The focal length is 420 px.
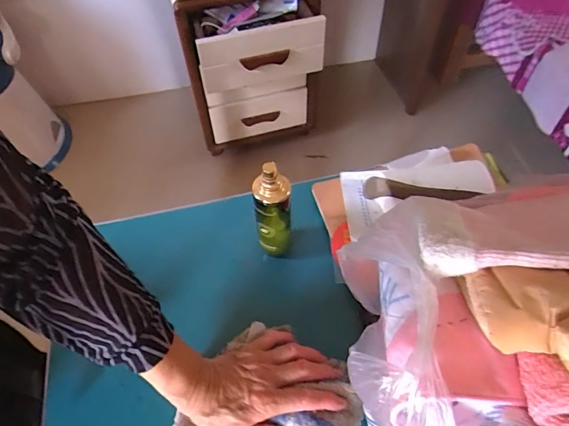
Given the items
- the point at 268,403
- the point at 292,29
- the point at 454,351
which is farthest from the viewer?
the point at 292,29

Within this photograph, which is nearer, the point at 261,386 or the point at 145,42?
the point at 261,386

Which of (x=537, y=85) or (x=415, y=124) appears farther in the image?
(x=415, y=124)

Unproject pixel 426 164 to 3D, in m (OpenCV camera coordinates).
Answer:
(0.200, -0.068, 0.603)

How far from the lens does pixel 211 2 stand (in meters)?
1.105

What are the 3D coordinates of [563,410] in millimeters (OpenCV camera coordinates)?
(135, 96, 211)

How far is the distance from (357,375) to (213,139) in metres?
1.293

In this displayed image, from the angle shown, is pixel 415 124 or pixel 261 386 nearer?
pixel 261 386

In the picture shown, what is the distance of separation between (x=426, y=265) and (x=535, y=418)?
0.301 ft

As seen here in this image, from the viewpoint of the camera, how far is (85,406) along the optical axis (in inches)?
20.29

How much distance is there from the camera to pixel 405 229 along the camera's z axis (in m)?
0.284

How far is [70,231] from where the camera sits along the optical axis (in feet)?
1.120

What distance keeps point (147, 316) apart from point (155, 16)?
1.399 m

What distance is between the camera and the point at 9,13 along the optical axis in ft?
4.788

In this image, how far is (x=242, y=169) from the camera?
1.548 meters

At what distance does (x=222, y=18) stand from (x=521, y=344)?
3.761ft

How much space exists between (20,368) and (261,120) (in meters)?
1.070

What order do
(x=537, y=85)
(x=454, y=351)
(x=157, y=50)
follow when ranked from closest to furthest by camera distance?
(x=454, y=351) < (x=537, y=85) < (x=157, y=50)

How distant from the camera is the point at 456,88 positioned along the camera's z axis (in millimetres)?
1759

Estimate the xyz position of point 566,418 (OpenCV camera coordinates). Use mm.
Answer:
(141, 103, 218)

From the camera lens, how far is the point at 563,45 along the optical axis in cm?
113.7

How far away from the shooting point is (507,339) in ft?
0.747

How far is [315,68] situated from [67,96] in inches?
45.24
